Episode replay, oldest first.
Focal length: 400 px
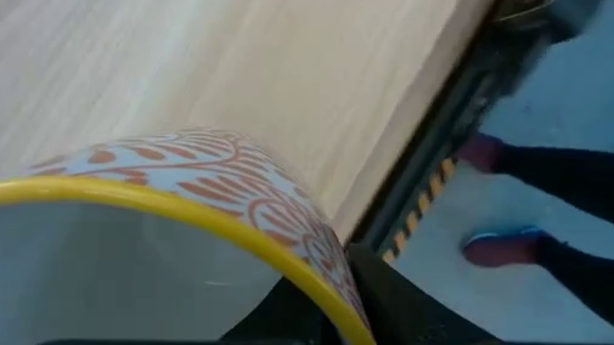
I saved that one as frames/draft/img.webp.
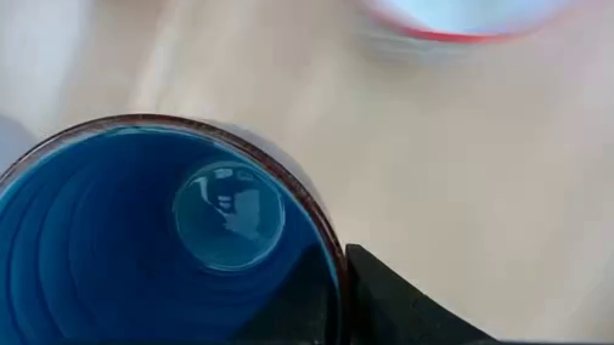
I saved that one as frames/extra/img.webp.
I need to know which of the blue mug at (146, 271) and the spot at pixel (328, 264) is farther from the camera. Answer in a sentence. The blue mug at (146, 271) is the farther one.
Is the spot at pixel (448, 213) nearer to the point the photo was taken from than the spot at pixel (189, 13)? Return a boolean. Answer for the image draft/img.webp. False
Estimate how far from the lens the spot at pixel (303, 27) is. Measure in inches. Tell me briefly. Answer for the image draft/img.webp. Depth: 8.1 inches.
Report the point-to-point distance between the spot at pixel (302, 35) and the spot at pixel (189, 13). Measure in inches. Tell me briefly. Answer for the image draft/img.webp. 2.3 inches or so.
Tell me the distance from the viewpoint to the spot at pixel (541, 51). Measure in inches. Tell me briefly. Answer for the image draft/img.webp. Roughly 9.0 inches.
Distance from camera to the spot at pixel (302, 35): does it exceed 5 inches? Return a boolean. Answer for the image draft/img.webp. True
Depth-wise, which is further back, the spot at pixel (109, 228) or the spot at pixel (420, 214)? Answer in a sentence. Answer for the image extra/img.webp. That's the spot at pixel (420, 214).
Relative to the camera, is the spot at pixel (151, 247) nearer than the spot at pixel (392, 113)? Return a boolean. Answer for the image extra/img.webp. True
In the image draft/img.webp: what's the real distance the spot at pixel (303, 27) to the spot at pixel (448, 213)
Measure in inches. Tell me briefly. 41.7 inches
